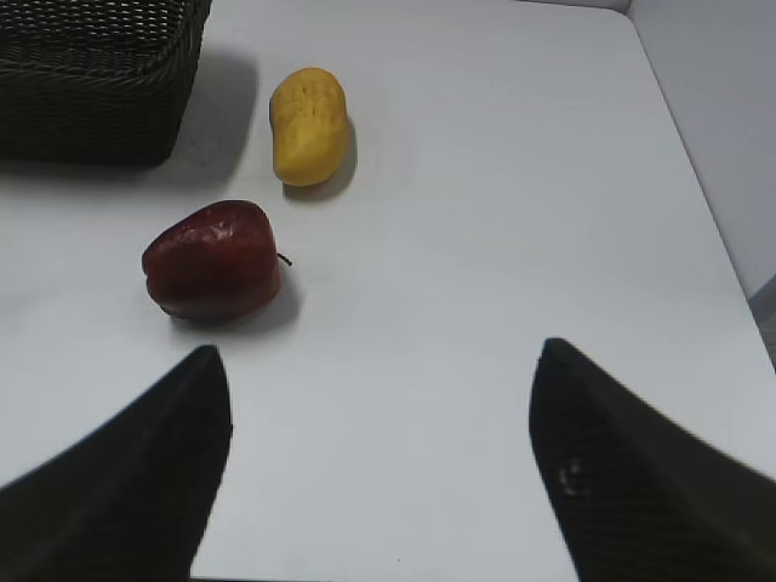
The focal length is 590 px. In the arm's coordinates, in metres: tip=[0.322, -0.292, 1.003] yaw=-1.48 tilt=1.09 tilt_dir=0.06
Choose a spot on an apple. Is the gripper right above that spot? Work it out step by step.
Apple: at (215, 260)
Where the gripper would land: below the picture
Gap right in the picture ≈ -0.083 m
Gap up in the picture ≈ 0.165 m
Picture right, in the arm's axes = (cos(yaw), sin(yaw)) = (cos(-1.48), sin(-1.48)) = (0.091, -0.996)
Picture up, in the arm's axes = (-sin(yaw), cos(yaw)) = (0.996, 0.091)
Move = gap right × picture right + gap up × picture up = -0.083 × (0.091, -0.996) + 0.165 × (0.996, 0.091) = (0.157, 0.098) m
Target = tip + move = (0.322, -0.292) + (0.157, 0.098) = (0.479, -0.194) m
Length of the move = √(0.157² + 0.098²) = 0.185 m
Lined up (within 0.02 m)? 0.185 ≥ 0.02, so no
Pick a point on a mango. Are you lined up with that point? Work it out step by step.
Mango: at (308, 125)
Where the gripper would land: below the picture
Gap right in the picture ≈ -0.039 m
Gap up in the picture ≈ 0.305 m
Picture right, in the arm's axes = (cos(yaw), sin(yaw)) = (cos(-1.48), sin(-1.48)) = (0.091, -0.996)
Picture up, in the arm's axes = (-sin(yaw), cos(yaw)) = (0.996, 0.091)
Move = gap right × picture right + gap up × picture up = -0.039 × (0.091, -0.996) + 0.305 × (0.996, 0.091) = (0.300, 0.067) m
Target = tip + move = (0.322, -0.292) + (0.300, 0.067) = (0.622, -0.225) m
Length of the move = √(0.300² + 0.067²) = 0.307 m
Lined up (within 0.02 m)? 0.307 ≥ 0.02, so no
